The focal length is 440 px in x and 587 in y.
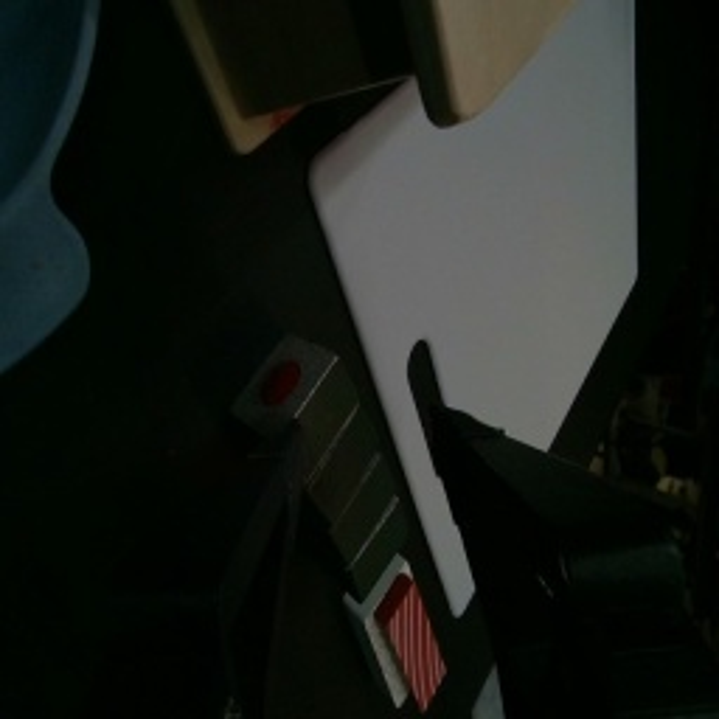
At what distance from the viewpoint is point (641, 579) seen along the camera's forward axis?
0.072 metres

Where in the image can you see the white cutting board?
(478,212)

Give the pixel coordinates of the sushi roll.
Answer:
(282,386)

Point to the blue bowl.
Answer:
(40,198)

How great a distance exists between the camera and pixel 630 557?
7.2 cm
